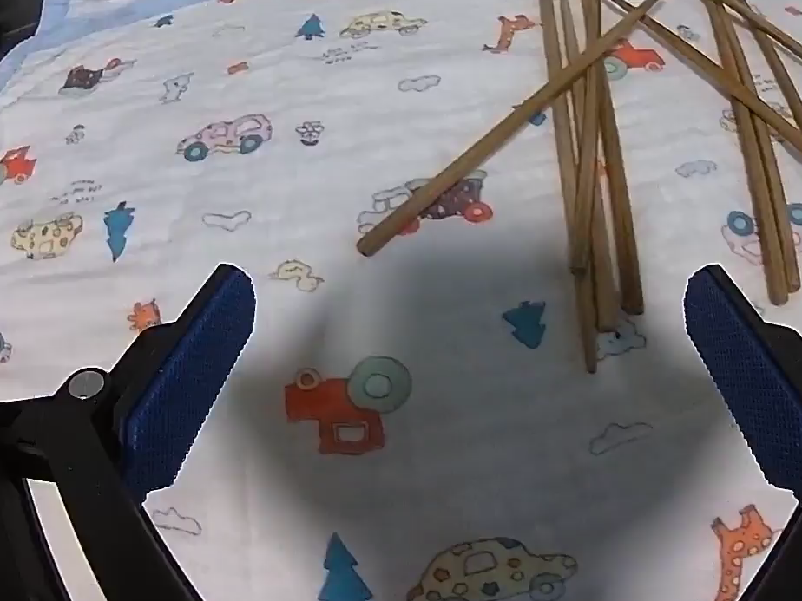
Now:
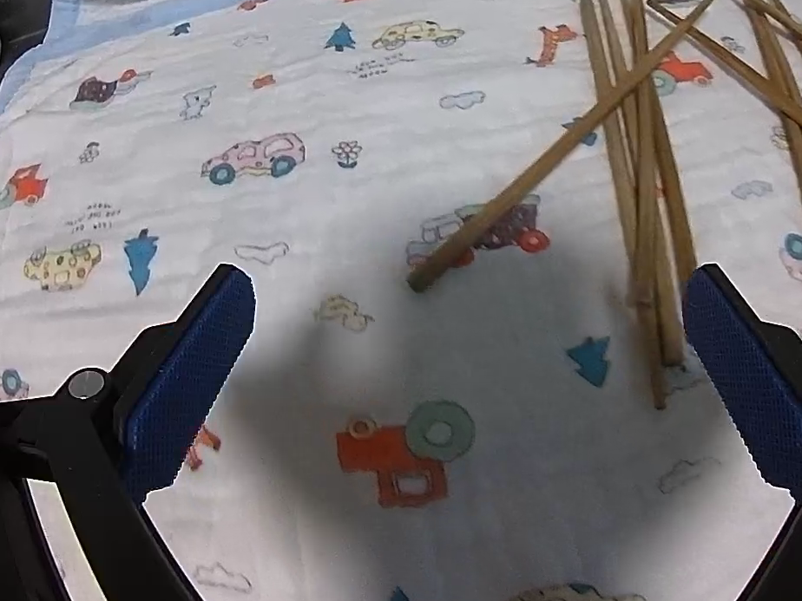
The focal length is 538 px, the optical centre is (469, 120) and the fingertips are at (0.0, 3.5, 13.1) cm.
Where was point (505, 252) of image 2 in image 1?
[449, 222]
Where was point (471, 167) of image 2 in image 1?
[423, 145]
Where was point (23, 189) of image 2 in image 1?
[12, 169]
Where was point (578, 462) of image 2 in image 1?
[510, 420]
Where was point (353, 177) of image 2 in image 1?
[314, 153]
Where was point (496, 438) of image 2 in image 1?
[432, 393]
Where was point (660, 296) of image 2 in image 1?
[597, 266]
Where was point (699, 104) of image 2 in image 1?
[649, 88]
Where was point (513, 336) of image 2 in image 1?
[452, 298]
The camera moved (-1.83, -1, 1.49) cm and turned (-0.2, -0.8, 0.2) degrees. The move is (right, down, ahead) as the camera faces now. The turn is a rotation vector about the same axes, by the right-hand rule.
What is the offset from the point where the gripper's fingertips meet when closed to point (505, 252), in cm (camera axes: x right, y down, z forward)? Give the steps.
In image 1: (449, 222)
Lens distortion: small
With the camera's turn undone = (449, 222) rotated by (0.2, 0.8, -0.2) degrees = (457, 220)
Shift in x = 457 − 505 = -48 px
Pixels from centre = 457 − 469 = -12 px
Depth = (focal length × move right − pixels from centre × move ahead) ÷ shift = (538 × (-1.83) − (-12) × 1.49) ÷ (-48) = (-984.54 − (-17.88)) ÷ (-48) = -966.66 ÷ (-48) = 20.1 cm
Right of the camera ≈ 1.4 cm
Down from the camera ≈ 5.1 cm
From the fingertips = (right, down, depth) − fingertips = (1.4, 5.1, 20.1) − (0.0, 3.5, 13.1) = (1.4, 1.6, 7.0) cm
Would closing now pinch that exact spot? no
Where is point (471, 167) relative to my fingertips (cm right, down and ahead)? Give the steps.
In image 1: (423, 145)
Lens distortion: small
With the camera's turn undone = (423, 145) rotated by (0.2, 0.8, -0.2) degrees = (431, 143)
Shift in x = 431 − 471 = -40 px
Pixels from centre = 431 − 469 = -38 px
Depth = (focal length × move right − pixels from centre × move ahead) ÷ shift = (538 × (-1.83) − (-38) × 1.49) ÷ (-40) = (-984.54 − (-56.62)) ÷ (-40) = -927.92 ÷ (-40) = 23.2 cm
Right of the camera = (x − centre x) × depth ÷ focal length = (471 − 469) × 23.2 ÷ 538 = 0.1 cm
Down from the camera = (y − centre y) × depth ÷ focal length = (167 − 120) × 23.2 ÷ 538 = 2.0 cm
From the fingertips = (right, down, depth) − fingertips = (0.1, 2.0, 23.2) − (0.0, 3.5, 13.1) = (0.1, -1.5, 10.1) cm
Would closing now pinch that exact spot? no
